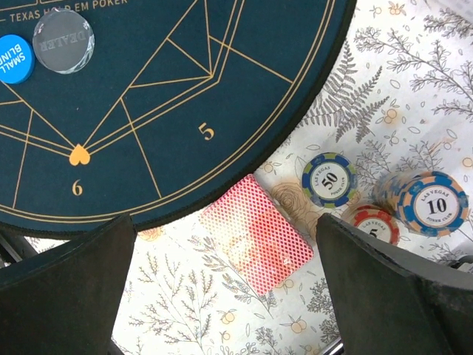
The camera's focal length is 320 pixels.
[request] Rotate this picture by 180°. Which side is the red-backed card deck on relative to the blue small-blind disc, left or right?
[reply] Left
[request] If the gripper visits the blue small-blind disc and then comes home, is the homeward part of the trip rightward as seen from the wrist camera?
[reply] Yes
